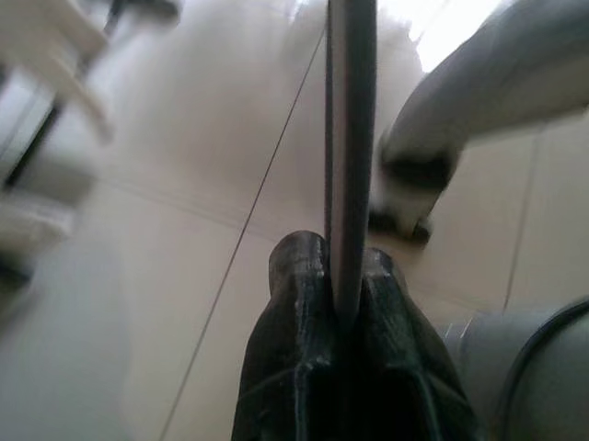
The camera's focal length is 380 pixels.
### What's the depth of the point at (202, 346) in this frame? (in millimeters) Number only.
795

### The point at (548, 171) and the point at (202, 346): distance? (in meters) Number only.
0.881

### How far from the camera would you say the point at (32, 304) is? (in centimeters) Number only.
85.7

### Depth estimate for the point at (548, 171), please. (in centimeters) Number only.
86.7

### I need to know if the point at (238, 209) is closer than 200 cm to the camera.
Yes.

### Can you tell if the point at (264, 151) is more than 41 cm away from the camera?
Yes.

